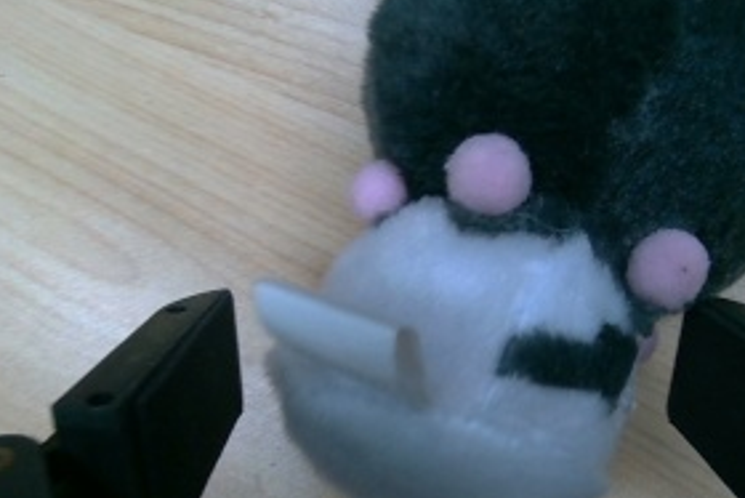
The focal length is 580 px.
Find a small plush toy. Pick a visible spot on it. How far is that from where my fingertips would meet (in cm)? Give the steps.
Where the fingertips would meet: pixel (452, 337), depth ≈ 11.2 cm
Small plush toy: pixel (607, 121), depth ≈ 7.2 cm
Forward = object depth - fingertip depth = 7.2 - 11.2 = -4.0 cm
Right of the fingertips ≈ 1.6 cm
Down from the fingertips ≈ -2.9 cm
Straight-line distance = √(forward² + right² + down²) = √((-4.0)² + 1.6² + (-2.9)²) = 5.2 cm
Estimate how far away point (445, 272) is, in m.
0.063
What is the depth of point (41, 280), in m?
0.125
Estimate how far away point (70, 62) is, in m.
0.124
